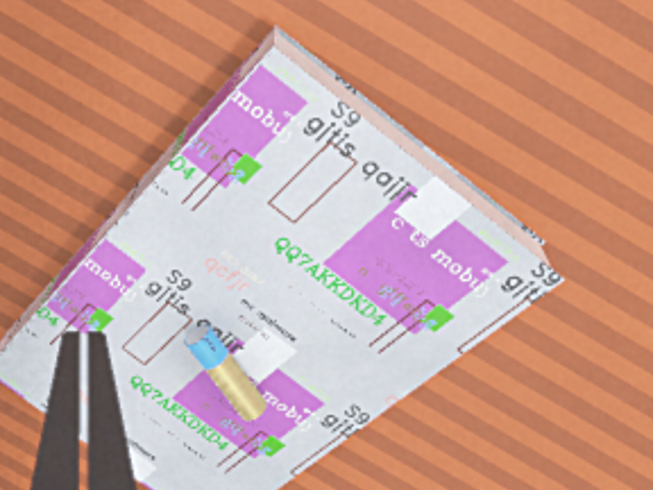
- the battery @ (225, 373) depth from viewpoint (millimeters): 387
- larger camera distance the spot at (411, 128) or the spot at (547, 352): spot at (547, 352)
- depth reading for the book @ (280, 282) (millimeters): 379
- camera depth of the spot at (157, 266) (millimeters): 374
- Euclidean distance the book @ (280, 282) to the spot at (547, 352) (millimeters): 139
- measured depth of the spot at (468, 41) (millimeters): 360
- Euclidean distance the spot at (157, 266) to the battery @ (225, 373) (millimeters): 59
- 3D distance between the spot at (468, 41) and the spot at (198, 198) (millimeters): 129
